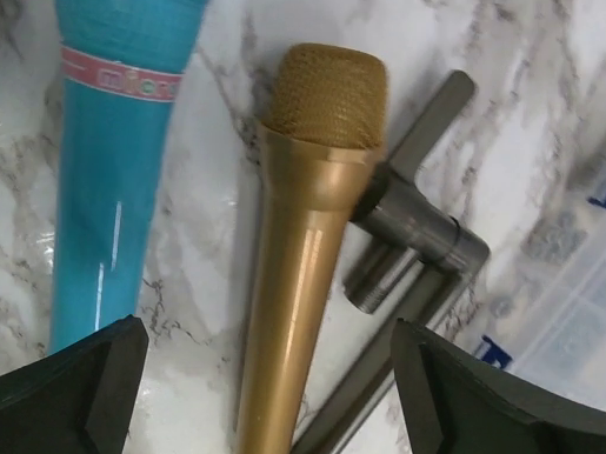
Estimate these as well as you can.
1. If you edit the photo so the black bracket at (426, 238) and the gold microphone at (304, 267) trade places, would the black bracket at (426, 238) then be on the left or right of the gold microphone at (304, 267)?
left
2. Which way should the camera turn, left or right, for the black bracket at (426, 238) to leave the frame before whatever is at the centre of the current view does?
left
